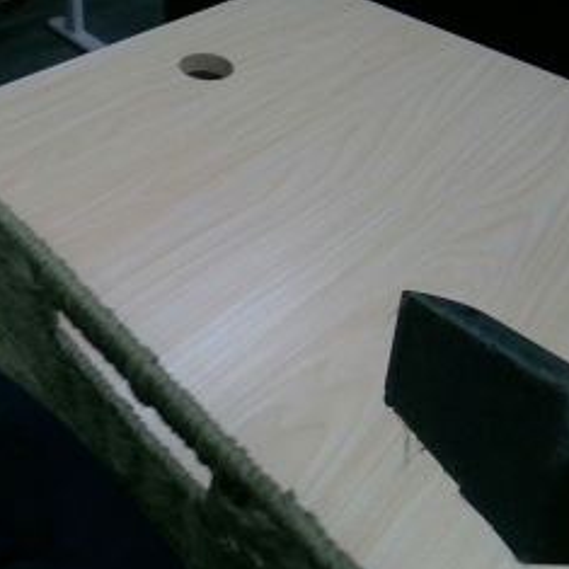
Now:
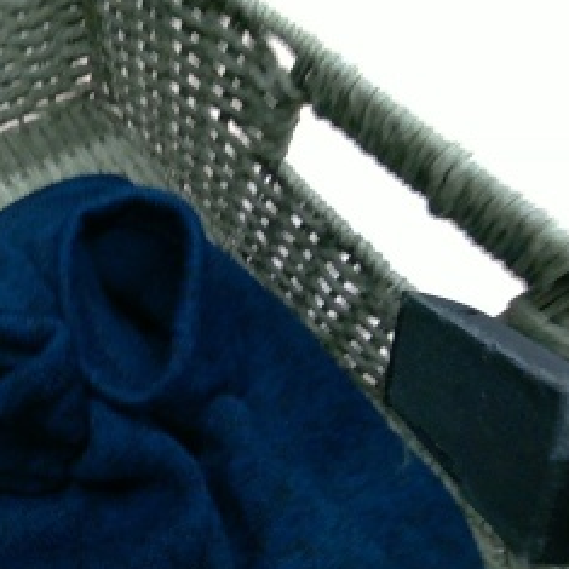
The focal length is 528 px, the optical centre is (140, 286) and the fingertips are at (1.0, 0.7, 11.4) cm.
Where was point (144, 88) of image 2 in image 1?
out of view
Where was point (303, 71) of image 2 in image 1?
[35, 269]
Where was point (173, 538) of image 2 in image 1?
out of view
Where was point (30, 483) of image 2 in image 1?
out of view
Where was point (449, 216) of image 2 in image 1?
[151, 405]
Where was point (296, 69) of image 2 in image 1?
[31, 266]
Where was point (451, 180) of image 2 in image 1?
[143, 378]
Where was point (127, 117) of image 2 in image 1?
out of view
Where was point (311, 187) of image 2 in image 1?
[78, 354]
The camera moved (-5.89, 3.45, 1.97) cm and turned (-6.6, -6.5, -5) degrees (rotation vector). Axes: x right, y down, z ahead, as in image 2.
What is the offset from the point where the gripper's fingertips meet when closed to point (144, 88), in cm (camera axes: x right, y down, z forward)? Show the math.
Same point in image 1: out of view, so can't triangulate
Depth by eye ~ 24.7 cm
Right of the camera = (x - centre x) * depth / focal length = (144 - 140) * 24.7 / 528 = 0.2 cm
Down from the camera = (y - centre y) * depth / focal length = (88 - 286) * 24.7 / 528 = -9.3 cm
Offset = (right, down, depth) - fingertips = (0.2, -9.3, 24.7) - (1.0, 0.7, 11.4) = (-0.8, -10.0, 13.3) cm
Between the fingers? no
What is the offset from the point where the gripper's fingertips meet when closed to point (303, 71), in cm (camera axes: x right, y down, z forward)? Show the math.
Same point in image 1: (35, 269)
Lens distortion: small
Without the rotation = (35, 269) rotated by (6.6, 6.5, 5) degrees = (100, 202)
Shift in x = 100 - 303 = -203 px
Pixels from centre = 100 - 140 = -40 px
Depth = (focal length * move right - pixels from centre * move ahead) / shift = (528 * (-5.89) - (-40) * 1.97) / (-203) = (-3109.92 - (-78.8)) / (-203) = -3031.12 / (-203) = 14.9 cm
Right of the camera = (x - centre x) * depth / focal length = (303 - 140) * 14.9 / 528 = 4.6 cm
Down from the camera = (y - centre y) * depth / focal length = (71 - 286) * 14.9 / 528 = -6.1 cm
Offset = (right, down, depth) - fingertips = (4.6, -6.1, 14.9) - (1.0, 0.7, 11.4) = (3.6, -6.8, 3.5) cm
Between the fingers? no
